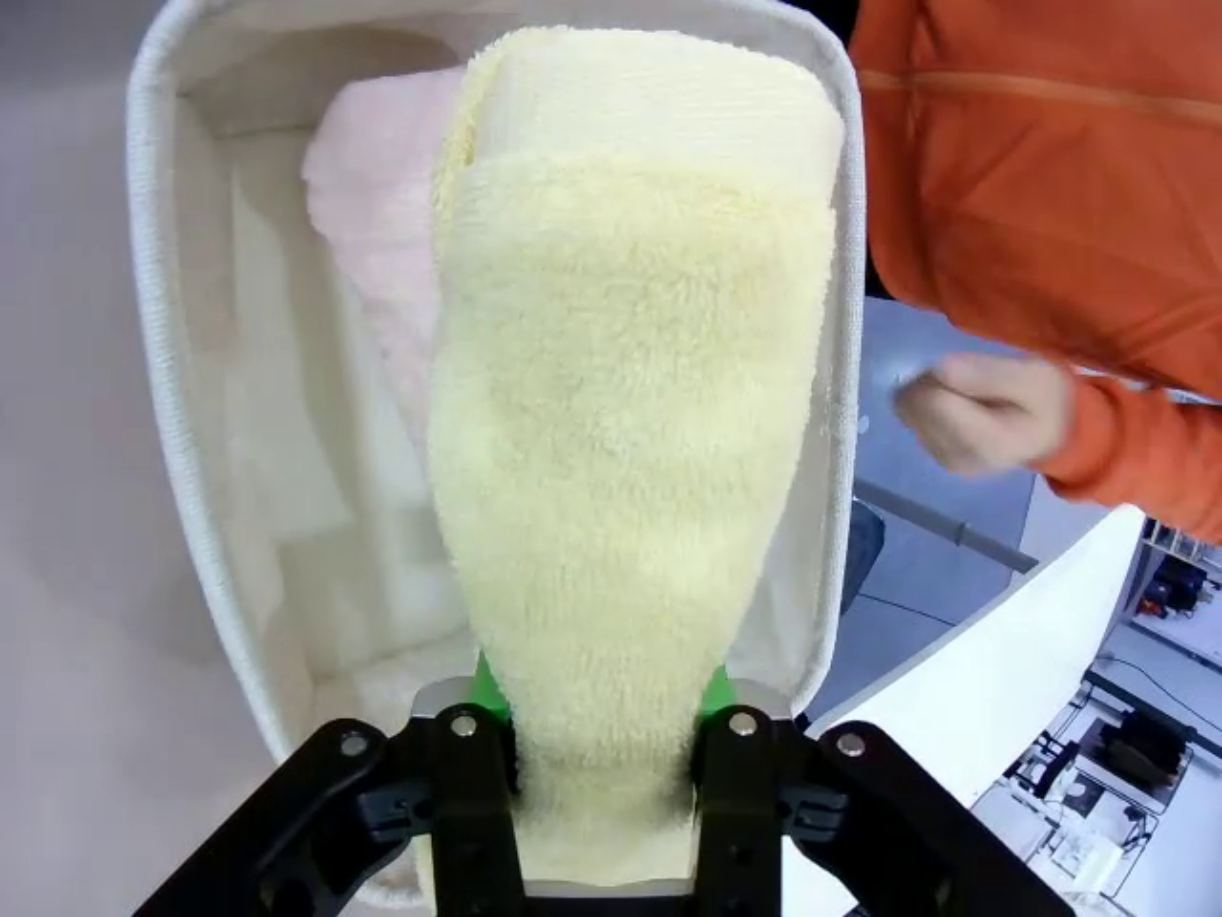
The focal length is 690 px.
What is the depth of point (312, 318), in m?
0.25
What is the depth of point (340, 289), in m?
0.25
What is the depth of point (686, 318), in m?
0.10
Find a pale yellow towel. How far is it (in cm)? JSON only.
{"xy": [631, 421], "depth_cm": 10.5}
